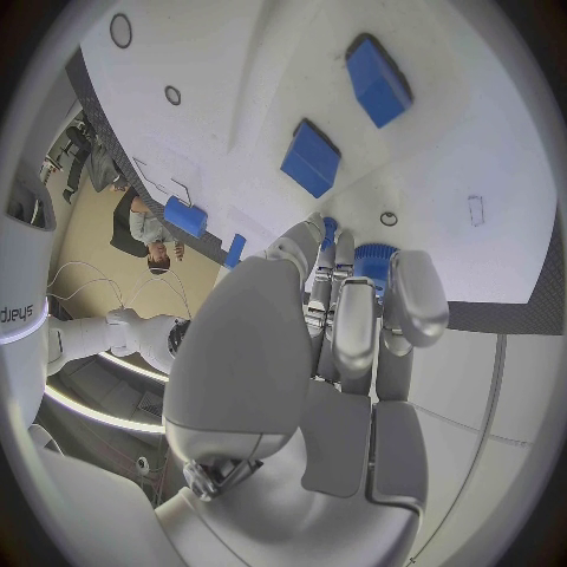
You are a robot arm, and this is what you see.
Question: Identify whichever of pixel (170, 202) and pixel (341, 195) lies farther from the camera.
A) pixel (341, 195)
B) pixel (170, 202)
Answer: B

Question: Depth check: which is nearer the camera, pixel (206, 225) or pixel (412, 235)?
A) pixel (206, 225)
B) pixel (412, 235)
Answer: B

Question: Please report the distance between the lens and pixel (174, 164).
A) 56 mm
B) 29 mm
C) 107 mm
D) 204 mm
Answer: C

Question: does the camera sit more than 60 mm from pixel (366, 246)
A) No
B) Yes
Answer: B

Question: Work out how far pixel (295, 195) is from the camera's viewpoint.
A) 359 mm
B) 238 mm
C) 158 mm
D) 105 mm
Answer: D

